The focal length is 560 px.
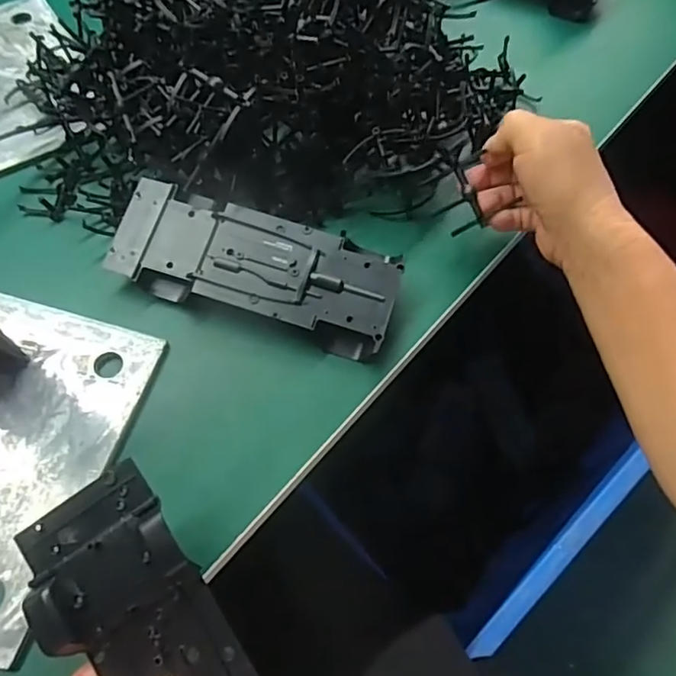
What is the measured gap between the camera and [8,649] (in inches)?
11.27

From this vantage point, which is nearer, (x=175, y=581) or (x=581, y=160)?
(x=175, y=581)

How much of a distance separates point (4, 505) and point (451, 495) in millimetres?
686

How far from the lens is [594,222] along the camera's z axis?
315 millimetres

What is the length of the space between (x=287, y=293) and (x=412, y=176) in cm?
14.8

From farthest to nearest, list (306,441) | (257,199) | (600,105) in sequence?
1. (600,105)
2. (257,199)
3. (306,441)

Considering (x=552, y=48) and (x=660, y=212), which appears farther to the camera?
(x=660, y=212)

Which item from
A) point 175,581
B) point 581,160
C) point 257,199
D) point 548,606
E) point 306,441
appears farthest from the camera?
point 548,606

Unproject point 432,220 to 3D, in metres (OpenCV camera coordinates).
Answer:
(0.073, -0.091, 0.430)

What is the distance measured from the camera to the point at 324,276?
0.37 meters

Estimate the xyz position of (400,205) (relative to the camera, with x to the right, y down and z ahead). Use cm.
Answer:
(4.8, -10.3, 43.3)

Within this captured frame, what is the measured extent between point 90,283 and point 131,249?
0.04 m

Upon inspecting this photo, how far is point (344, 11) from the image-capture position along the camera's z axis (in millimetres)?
384

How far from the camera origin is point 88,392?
0.35m

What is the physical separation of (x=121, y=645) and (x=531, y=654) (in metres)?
0.94

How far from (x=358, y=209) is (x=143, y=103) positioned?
0.17m

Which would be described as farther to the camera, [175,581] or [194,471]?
[194,471]

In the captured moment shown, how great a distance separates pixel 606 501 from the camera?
2.137 ft

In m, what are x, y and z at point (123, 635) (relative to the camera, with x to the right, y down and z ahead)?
(-0.103, 0.142, 0.265)

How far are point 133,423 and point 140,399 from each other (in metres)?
0.02

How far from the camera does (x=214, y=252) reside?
374 millimetres

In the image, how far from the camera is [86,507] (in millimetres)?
273

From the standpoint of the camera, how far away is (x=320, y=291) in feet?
1.21
